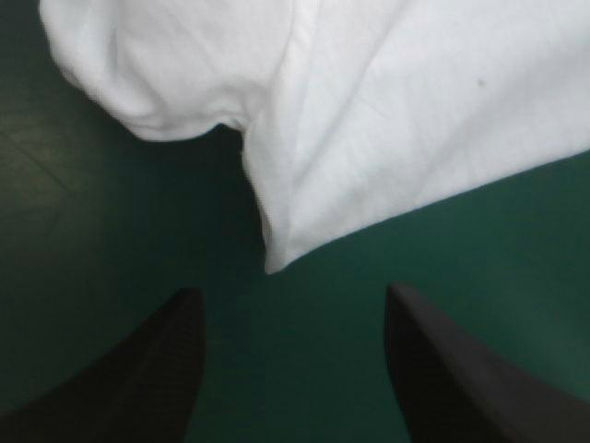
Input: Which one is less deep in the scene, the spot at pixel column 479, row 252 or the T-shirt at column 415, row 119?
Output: the T-shirt at column 415, row 119
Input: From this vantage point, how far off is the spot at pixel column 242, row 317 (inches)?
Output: 6.9 in
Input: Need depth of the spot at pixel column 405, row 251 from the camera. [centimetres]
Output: 17.5 cm
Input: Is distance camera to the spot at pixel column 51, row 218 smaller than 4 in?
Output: no
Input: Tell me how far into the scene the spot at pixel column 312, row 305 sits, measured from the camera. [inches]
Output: 7.0 in
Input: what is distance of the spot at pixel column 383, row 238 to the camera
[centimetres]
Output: 17.1 cm
